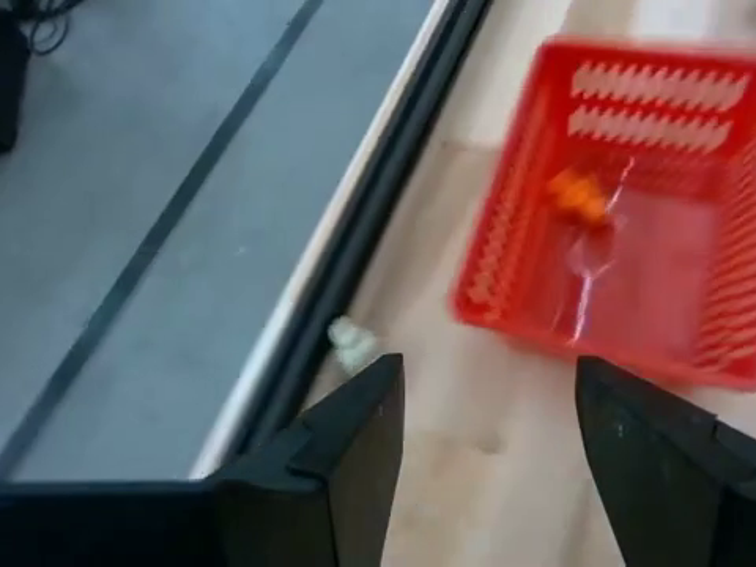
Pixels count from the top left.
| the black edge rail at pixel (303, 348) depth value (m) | 0.25 |
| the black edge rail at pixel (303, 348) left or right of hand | left |
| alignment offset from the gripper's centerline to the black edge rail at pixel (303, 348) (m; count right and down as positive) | [-0.08, 0.06] |
